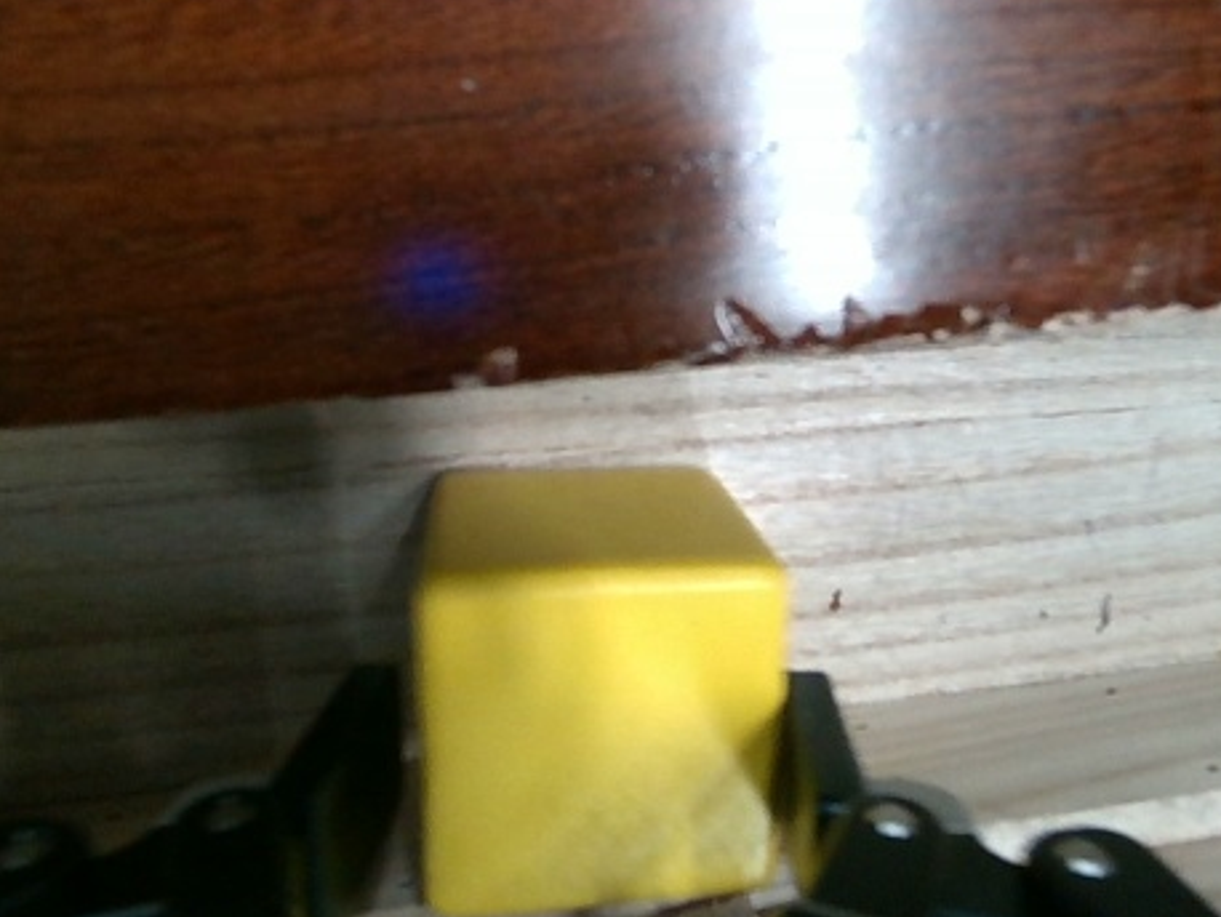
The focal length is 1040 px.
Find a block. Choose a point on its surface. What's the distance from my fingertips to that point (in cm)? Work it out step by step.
Where the fingertips would meet: pixel (597, 723), depth ~ 16.4 cm
Block: pixel (601, 609), depth ~ 13.3 cm
Forward = object depth - fingertip depth = 13.3 - 16.4 = -3.1 cm
Right of the fingertips ~ 0.3 cm
Down from the fingertips ~ -2.6 cm
Straight-line distance = sqrt(forward**2 + right**2 + down**2) = sqrt((-3.1)**2 + 0.3**2 + (-2.6)**2) = 4.1 cm
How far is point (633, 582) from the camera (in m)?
0.135
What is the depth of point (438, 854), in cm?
13.3
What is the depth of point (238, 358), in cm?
8.5
